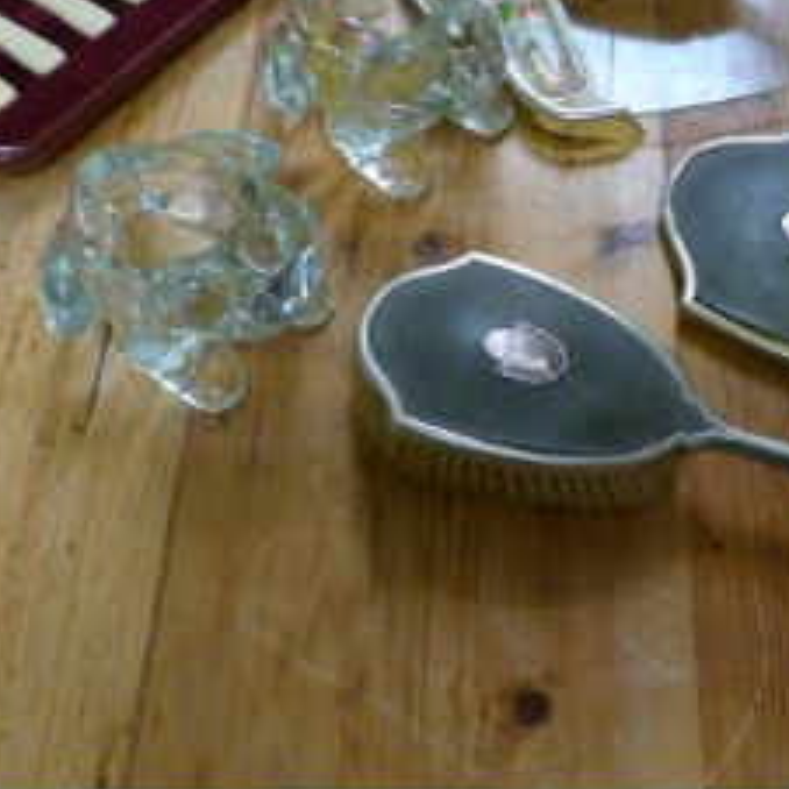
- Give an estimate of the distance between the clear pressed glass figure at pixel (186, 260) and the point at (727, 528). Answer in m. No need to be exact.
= 0.19
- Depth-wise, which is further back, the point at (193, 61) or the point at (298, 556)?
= point at (193, 61)
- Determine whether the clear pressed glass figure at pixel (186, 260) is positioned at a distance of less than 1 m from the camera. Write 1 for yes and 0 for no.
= 1
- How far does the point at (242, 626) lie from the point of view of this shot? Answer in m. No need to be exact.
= 0.58
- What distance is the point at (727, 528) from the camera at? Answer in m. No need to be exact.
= 0.60
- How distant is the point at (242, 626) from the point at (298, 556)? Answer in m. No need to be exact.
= 0.03
